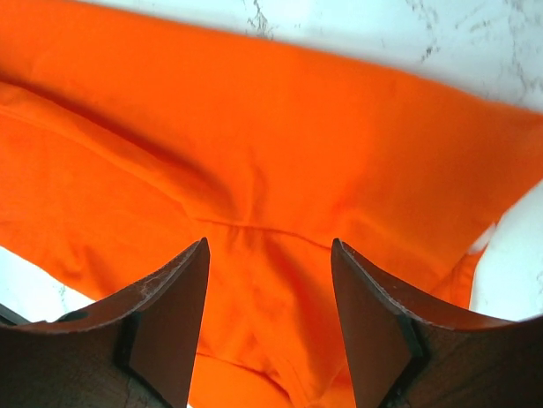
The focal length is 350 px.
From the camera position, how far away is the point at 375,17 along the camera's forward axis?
0.208 m

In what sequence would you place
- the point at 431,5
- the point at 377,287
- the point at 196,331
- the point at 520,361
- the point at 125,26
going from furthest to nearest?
the point at 125,26
the point at 431,5
the point at 196,331
the point at 377,287
the point at 520,361

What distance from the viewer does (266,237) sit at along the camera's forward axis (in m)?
0.256

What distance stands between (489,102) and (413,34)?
0.060m

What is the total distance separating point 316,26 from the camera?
0.223m

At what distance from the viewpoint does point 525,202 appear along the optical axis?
0.204 meters

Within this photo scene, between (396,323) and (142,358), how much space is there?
0.056 meters

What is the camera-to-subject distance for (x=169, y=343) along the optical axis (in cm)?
9.4

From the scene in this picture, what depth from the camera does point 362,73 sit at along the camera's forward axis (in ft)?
0.707

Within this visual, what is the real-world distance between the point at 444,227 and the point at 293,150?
11.2 cm

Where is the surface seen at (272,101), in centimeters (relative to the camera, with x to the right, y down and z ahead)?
(0.1, -7.2, 24.3)

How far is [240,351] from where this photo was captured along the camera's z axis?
0.311 meters

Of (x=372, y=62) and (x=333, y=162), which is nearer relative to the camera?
(x=372, y=62)

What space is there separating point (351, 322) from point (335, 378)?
0.185 m

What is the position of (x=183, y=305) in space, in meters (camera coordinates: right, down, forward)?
(-0.028, 0.032, 0.109)

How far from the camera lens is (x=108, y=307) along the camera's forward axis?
0.081m

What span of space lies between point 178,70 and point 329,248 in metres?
0.177

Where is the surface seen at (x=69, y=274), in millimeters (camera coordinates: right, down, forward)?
(-217, 75, 369)

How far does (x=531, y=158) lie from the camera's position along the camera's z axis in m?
0.184

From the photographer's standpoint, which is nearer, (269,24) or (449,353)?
(449,353)

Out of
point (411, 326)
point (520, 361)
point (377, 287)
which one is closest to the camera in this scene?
point (520, 361)

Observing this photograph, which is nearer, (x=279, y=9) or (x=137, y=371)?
(x=137, y=371)

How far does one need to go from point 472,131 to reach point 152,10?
245 mm
